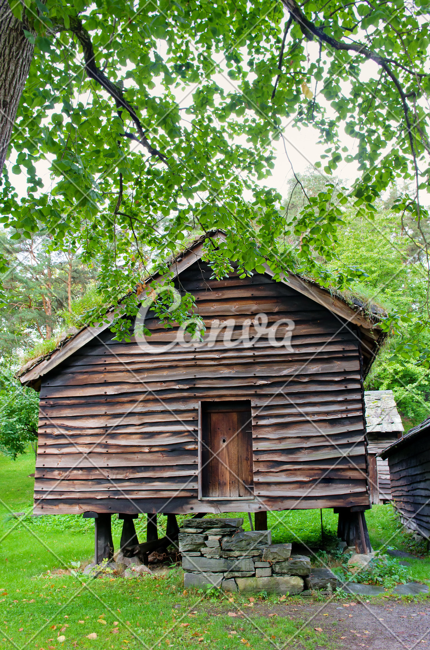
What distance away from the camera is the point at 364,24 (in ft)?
10.9

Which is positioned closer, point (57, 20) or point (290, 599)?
point (57, 20)

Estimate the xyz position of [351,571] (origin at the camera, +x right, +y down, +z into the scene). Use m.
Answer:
(2.27, 4.08, 6.70)

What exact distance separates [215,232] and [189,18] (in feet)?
12.6

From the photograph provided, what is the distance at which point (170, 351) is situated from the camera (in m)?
7.64

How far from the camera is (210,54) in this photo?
4672 mm

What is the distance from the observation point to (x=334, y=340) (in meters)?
7.17

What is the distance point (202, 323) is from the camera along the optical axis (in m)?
5.62

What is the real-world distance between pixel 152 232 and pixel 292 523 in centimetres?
1060

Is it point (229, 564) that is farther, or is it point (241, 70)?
point (229, 564)

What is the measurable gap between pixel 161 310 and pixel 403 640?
18.6 ft

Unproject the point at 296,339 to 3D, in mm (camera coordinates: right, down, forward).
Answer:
(1472, 267, 7277)

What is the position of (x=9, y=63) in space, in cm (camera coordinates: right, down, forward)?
(-120, -153, 237)

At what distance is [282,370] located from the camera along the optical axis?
715 centimetres

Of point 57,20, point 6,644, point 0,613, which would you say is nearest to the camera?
point 57,20

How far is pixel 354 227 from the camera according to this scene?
2434 centimetres

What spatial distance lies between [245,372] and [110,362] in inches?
103

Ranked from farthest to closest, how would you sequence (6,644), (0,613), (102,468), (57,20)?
(102,468) → (0,613) → (6,644) → (57,20)

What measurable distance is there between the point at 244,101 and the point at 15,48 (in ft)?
8.02

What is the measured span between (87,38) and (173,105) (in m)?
1.37

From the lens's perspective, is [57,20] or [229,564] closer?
[57,20]

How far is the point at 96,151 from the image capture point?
3672 mm

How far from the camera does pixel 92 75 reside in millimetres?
3691
